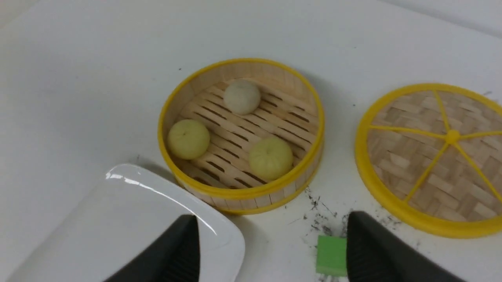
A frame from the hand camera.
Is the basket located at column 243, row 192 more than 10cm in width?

Yes.

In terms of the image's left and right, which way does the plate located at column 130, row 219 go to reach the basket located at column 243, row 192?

Right.

